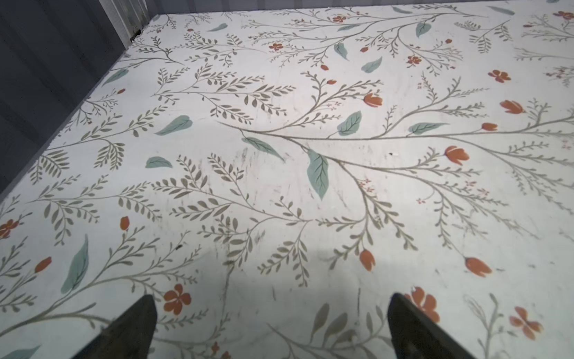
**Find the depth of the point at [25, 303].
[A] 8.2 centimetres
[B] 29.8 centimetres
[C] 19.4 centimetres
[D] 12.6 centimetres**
D

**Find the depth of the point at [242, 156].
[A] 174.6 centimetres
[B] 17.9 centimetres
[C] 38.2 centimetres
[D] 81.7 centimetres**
B

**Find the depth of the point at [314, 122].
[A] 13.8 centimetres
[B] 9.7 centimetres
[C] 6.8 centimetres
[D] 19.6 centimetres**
D

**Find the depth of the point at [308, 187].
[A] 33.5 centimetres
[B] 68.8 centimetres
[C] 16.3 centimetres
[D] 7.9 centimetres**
C

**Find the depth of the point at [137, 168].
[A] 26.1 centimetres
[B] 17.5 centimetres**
B

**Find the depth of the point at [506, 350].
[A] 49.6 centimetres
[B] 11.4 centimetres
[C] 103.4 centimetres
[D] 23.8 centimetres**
B

